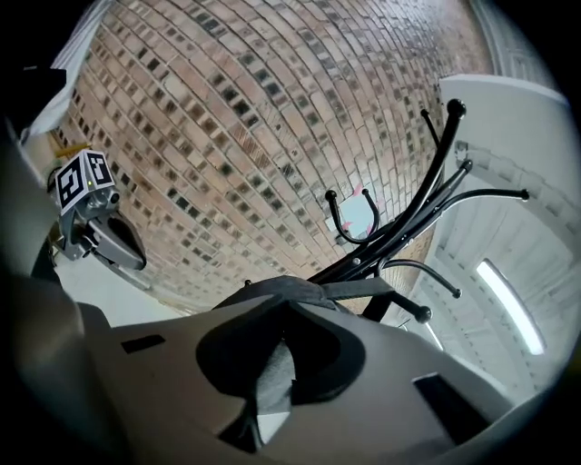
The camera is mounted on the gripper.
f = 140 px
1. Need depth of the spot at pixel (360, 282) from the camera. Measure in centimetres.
I'd say 16.0 centimetres.
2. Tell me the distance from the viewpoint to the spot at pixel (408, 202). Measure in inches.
About 29.0 inches from the camera.
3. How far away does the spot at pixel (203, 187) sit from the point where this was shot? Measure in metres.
Roughly 0.477 metres from the viewpoint.
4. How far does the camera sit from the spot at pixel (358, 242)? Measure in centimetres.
About 23.3 centimetres from the camera.
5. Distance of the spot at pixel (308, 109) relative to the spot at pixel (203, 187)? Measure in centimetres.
I get 48.9 centimetres.
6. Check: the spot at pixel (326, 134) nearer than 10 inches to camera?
No
